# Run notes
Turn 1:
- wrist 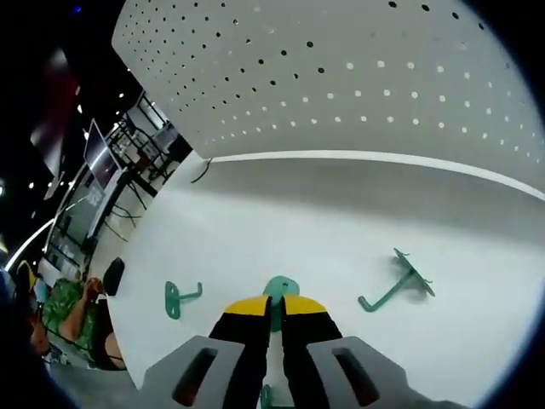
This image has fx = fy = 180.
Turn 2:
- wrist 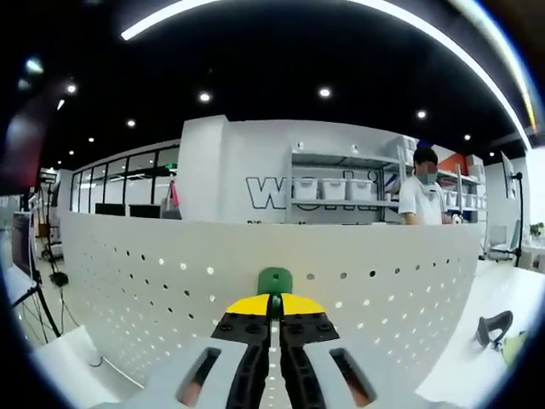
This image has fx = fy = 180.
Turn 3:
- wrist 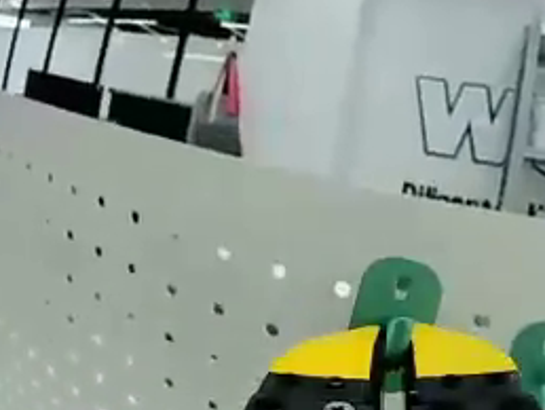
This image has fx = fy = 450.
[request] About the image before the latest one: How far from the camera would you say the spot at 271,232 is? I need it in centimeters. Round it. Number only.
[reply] 13
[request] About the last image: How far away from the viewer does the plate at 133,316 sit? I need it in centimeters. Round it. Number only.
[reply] 21
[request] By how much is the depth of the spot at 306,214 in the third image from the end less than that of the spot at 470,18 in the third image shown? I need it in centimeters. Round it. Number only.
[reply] 209
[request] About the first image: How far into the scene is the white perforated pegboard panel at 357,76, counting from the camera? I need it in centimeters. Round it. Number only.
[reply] 10
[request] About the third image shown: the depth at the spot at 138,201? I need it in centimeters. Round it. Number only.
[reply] 20
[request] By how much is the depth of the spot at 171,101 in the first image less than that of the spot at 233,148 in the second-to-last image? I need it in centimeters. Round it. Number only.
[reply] 238
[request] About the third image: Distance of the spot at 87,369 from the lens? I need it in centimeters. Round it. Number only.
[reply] 24
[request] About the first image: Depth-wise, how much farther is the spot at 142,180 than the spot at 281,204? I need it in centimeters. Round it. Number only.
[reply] 43
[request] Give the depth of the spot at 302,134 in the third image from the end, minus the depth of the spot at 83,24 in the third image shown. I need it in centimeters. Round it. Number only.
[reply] -421
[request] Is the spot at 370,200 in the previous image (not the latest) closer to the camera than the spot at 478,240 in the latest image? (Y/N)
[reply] N
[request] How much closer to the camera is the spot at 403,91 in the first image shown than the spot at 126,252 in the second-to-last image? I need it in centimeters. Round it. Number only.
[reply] 5
